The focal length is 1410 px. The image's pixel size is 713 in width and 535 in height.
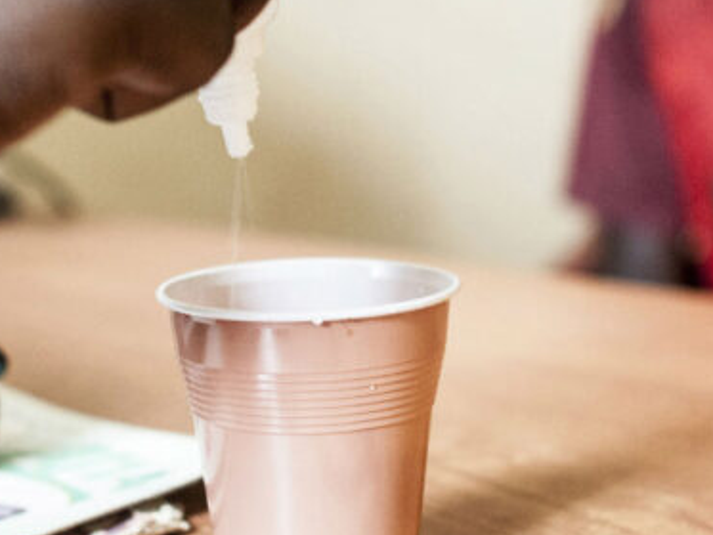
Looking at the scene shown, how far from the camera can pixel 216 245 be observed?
1.25 m

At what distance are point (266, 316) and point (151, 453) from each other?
214mm

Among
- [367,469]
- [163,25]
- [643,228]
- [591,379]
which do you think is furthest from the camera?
[643,228]

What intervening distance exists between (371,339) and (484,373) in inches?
15.1

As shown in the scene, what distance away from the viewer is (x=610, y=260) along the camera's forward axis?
1.81 meters

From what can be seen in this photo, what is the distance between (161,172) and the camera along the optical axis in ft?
4.50

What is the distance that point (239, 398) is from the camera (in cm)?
47

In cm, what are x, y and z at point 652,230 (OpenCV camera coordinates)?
(37, -5, 178)

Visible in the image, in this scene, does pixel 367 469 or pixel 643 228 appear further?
pixel 643 228

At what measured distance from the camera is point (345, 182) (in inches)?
63.9

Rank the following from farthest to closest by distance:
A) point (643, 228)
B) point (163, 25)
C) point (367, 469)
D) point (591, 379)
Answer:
point (643, 228) > point (591, 379) > point (367, 469) > point (163, 25)

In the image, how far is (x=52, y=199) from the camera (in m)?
1.53

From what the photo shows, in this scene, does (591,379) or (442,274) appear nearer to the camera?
(442,274)

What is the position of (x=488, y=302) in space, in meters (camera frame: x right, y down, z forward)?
(0.09, 0.02, 1.02)

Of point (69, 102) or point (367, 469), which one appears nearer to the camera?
point (69, 102)

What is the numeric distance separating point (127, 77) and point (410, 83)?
53.6 inches

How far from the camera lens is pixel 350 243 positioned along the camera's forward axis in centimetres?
151

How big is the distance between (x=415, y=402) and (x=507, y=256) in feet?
5.02

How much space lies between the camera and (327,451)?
18.4 inches

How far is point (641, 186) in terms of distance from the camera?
180 cm

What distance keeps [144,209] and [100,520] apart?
92 cm

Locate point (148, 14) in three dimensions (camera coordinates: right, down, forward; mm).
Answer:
(-54, -65, 356)

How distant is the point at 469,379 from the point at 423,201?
39.7 inches
